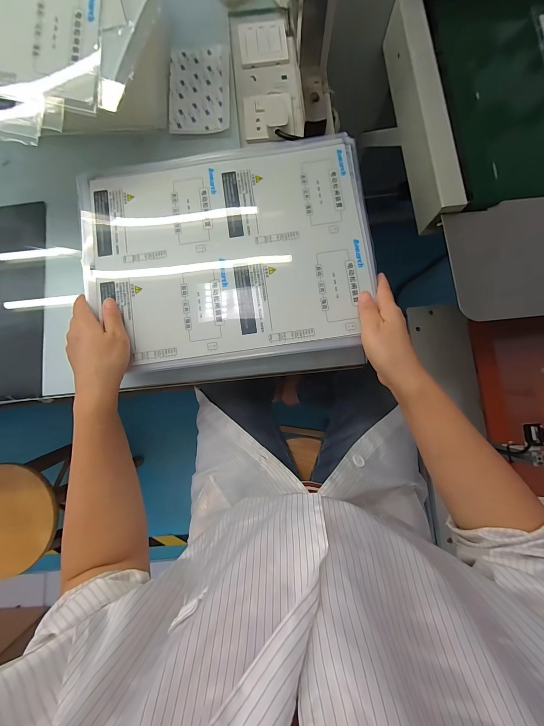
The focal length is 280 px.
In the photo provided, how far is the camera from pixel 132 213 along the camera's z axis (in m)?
0.391

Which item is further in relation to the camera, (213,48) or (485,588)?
(213,48)

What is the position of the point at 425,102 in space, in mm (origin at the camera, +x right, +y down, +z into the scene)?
(252, -426, 460)

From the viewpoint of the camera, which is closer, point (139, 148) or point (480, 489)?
point (480, 489)

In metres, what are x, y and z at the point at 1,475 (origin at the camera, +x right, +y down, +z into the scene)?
(-0.792, 0.330, 0.819)

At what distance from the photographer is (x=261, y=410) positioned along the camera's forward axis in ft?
1.765

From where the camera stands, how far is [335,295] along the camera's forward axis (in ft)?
1.207

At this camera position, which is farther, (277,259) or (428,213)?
(428,213)

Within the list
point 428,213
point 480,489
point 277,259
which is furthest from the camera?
point 428,213

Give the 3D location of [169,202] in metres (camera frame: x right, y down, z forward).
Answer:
(-0.143, -0.224, 0.390)

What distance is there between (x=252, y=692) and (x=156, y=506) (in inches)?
58.12

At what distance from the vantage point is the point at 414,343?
28.50 inches

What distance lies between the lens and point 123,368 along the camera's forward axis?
1.112 ft

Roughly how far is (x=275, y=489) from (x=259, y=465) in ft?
0.160

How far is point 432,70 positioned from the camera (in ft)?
1.535

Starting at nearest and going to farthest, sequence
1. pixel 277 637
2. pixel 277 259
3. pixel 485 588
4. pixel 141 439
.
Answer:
1. pixel 277 637
2. pixel 485 588
3. pixel 277 259
4. pixel 141 439

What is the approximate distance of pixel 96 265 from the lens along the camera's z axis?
37.9 cm

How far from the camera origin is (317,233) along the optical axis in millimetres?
379

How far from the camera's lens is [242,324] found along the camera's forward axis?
368mm

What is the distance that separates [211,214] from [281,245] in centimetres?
10.7

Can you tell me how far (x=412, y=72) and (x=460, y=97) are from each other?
9.2 centimetres

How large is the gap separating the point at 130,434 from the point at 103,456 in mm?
1022
